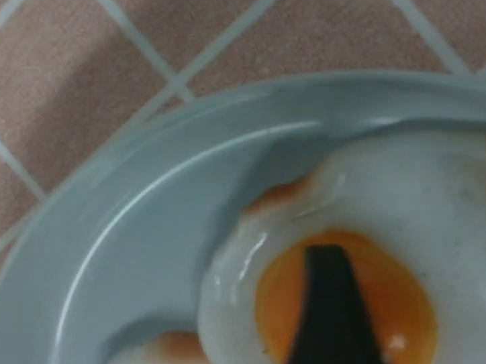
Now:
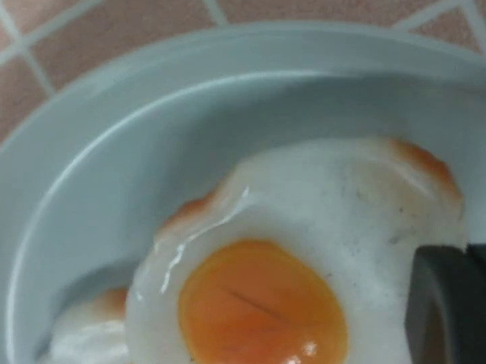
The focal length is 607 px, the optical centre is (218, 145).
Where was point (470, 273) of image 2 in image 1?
on the gripper
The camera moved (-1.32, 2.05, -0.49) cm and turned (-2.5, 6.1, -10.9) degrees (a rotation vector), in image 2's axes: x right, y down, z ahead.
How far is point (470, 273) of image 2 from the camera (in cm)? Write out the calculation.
Match in image 1: it moves with the camera, so can't triangulate
Estimated depth ~ 9.6 cm
